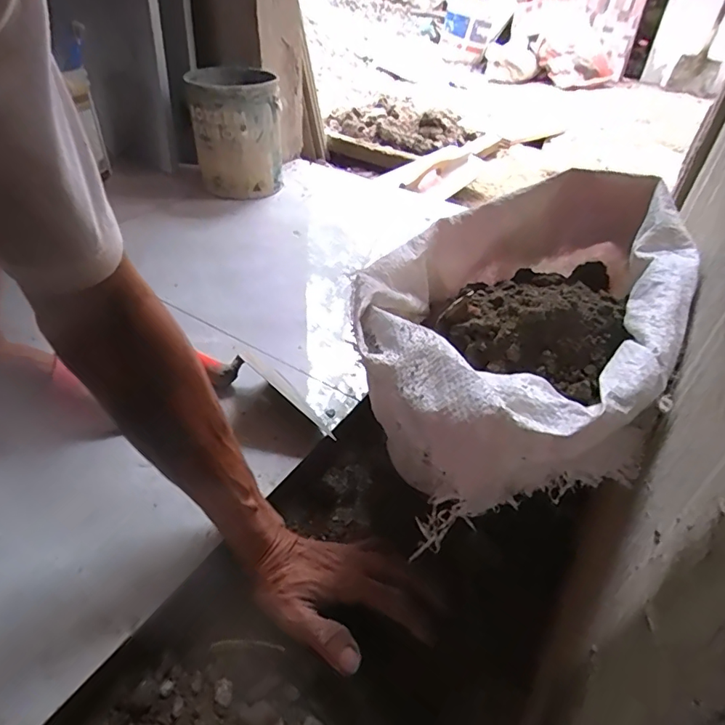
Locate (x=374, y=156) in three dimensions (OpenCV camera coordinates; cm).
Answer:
(3.4, -58.4, 139.6)

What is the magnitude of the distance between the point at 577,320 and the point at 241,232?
0.641 meters

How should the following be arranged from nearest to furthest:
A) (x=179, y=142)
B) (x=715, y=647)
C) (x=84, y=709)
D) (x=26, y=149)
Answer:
(x=715, y=647) < (x=26, y=149) < (x=84, y=709) < (x=179, y=142)

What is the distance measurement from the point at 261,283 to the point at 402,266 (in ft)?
1.060

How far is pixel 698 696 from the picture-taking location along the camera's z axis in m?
0.132

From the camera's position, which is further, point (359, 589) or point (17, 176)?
point (359, 589)

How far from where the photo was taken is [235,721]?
35.6 cm

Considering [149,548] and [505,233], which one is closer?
[149,548]

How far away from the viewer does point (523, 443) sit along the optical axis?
277 mm

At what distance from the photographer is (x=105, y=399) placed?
348 mm

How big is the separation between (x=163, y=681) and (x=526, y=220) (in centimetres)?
53.9

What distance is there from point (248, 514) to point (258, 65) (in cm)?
95.5

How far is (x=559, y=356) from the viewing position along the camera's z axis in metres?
0.413

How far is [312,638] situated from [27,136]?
35.7 cm

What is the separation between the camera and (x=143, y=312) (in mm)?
330

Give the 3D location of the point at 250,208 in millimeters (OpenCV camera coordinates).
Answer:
(-226, -311, 993)

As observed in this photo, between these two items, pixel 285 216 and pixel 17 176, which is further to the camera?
pixel 285 216

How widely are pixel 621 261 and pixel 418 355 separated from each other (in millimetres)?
329

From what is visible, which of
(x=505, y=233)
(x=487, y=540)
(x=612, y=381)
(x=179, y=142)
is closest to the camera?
(x=612, y=381)

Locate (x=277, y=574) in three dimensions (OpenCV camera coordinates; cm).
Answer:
(-6.7, 16.9, 39.2)

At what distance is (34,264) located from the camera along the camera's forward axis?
10.62 inches

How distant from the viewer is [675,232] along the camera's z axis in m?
0.412

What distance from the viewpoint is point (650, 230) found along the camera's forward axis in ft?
1.377
